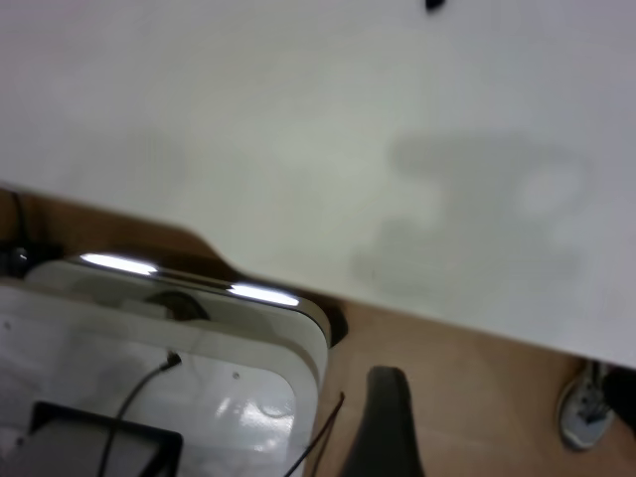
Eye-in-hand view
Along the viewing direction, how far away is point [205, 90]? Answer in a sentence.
Point [205, 90] sits about 45.2 cm away.
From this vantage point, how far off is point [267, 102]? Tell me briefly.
45.0 cm.
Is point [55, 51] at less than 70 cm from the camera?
yep
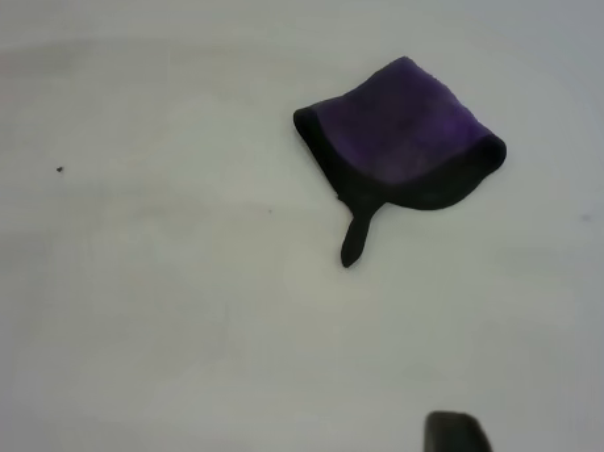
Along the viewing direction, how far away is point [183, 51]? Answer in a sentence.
Point [183, 51] sits about 63.0 cm away.
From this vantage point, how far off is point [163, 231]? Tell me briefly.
54.3 cm.
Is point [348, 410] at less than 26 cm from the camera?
nope
